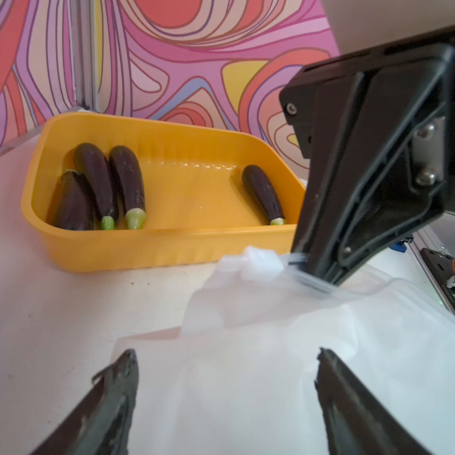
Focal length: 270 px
The dark purple eggplant at 257,182: which way does the glossy dark eggplant at 91,164 have to move to get there, right or left? right
In terms of the image's left and right, which way does the glossy dark eggplant at 91,164 go to reach the yellow tray at 202,201? right
